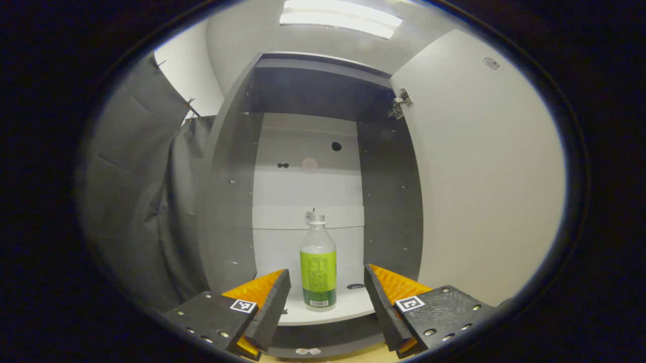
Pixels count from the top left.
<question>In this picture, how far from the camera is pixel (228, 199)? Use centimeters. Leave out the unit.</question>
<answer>25.6</answer>
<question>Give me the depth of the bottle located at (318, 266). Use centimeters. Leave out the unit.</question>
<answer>24.0</answer>
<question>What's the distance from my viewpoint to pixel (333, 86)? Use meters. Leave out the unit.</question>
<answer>0.386</answer>
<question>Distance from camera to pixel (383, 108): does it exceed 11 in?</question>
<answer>Yes</answer>
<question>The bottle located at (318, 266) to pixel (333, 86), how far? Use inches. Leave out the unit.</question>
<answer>19.6</answer>
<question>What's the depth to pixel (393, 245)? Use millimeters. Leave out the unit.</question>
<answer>360</answer>
